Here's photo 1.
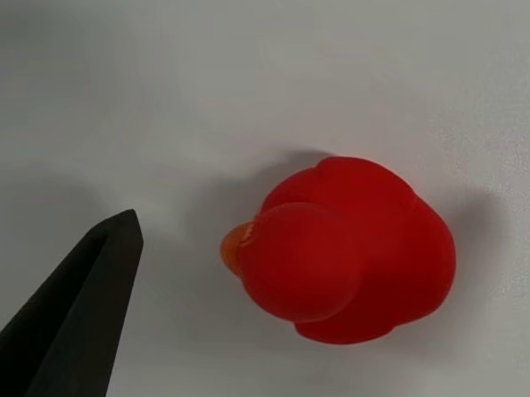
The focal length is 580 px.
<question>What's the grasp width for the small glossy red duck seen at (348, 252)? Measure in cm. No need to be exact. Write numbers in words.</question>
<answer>Five centimetres.</answer>
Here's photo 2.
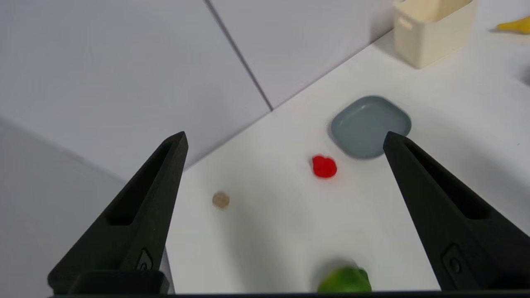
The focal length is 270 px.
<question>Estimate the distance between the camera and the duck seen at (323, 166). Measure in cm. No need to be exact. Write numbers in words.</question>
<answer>Fifty-three centimetres.</answer>
